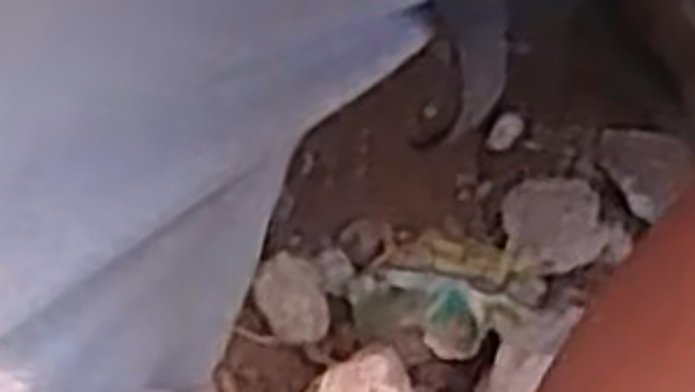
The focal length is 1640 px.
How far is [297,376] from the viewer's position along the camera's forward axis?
2.398 feet

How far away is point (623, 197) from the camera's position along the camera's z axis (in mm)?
759

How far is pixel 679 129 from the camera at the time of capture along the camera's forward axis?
0.768 metres

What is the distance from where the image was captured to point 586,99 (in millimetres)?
786

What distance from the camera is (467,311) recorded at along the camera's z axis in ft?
2.316

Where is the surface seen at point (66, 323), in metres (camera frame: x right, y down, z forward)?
(-0.072, 0.032, 0.415)

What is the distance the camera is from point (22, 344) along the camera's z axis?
0.402 metres

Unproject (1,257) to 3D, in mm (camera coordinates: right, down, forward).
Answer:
(-86, 15, 403)

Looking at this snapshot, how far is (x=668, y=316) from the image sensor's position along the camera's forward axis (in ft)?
0.983

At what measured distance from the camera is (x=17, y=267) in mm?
404

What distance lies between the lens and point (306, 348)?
28.88 inches
